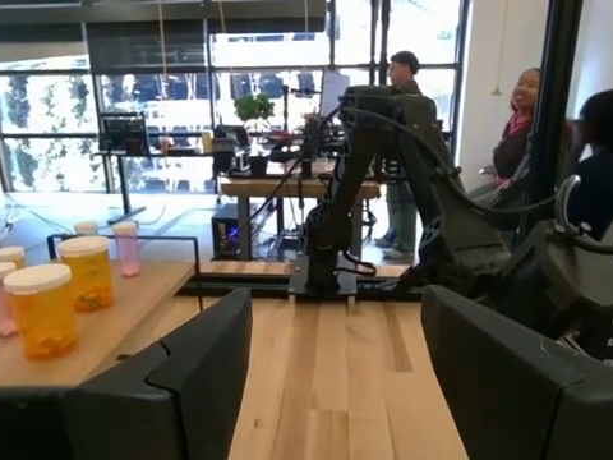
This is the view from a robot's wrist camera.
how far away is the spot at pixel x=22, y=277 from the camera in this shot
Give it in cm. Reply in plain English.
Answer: Measured from the camera, the spot at pixel x=22, y=277 is 31.1 centimeters away.
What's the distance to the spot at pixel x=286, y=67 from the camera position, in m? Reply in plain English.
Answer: The distance between the lens and the spot at pixel x=286, y=67 is 4.166 meters.
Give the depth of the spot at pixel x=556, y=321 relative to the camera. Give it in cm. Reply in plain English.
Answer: The spot at pixel x=556, y=321 is at a depth of 28.5 centimeters.
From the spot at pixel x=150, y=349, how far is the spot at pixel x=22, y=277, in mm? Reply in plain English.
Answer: The Euclidean distance from the spot at pixel x=150, y=349 to the spot at pixel x=22, y=277 measures 309 millimeters.
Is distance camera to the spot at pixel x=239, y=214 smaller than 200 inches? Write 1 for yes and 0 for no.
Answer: 1
